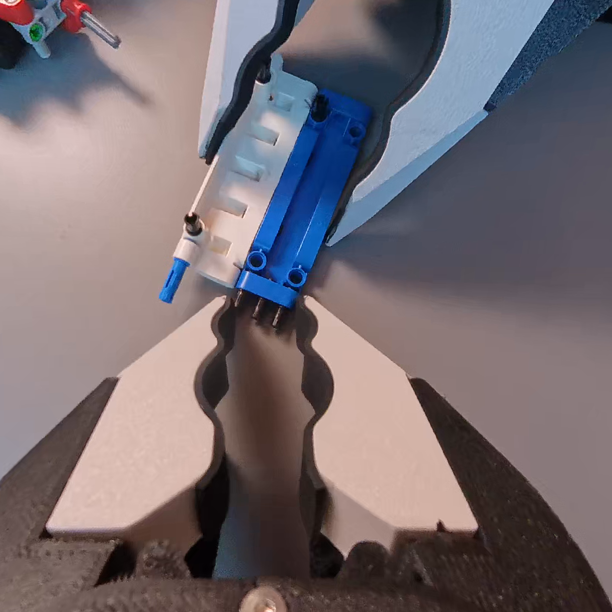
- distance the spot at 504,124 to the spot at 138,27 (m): 0.159
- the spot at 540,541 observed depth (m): 0.063
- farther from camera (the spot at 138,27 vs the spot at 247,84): spot at 138,27
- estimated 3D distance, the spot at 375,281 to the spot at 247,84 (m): 0.084
